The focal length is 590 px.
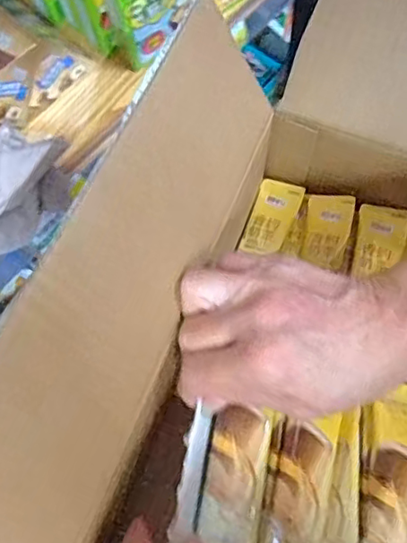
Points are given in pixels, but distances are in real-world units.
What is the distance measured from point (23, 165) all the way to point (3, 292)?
0.298m

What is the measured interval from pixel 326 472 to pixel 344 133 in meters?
0.216

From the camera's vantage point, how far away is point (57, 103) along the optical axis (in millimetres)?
606

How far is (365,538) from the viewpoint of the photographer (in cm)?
34.1

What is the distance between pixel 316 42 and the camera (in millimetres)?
377

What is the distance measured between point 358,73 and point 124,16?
10.31 inches

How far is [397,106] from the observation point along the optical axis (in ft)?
1.246

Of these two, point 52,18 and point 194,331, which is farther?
point 52,18

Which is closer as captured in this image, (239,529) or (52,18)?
(239,529)

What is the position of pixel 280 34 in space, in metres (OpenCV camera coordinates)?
(0.118, -0.362, 0.860)

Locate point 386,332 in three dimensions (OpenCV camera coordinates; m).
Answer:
(0.091, 0.029, 0.297)

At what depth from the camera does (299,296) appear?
0.302 metres

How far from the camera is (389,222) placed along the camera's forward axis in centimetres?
44.1

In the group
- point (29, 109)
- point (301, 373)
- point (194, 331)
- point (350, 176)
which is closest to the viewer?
point (301, 373)

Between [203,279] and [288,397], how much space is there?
0.074 meters

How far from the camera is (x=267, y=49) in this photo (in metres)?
0.880

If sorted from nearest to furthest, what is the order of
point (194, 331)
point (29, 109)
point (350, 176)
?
point (194, 331)
point (350, 176)
point (29, 109)

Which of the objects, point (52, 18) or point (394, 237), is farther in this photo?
point (52, 18)

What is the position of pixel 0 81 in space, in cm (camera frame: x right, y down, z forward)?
(-18.8, -17.5, 52.6)

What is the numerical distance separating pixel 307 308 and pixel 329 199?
6.99 inches

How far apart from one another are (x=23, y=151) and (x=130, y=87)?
0.472ft

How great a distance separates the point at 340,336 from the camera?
0.967ft

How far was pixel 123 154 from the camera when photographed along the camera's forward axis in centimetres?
30.8
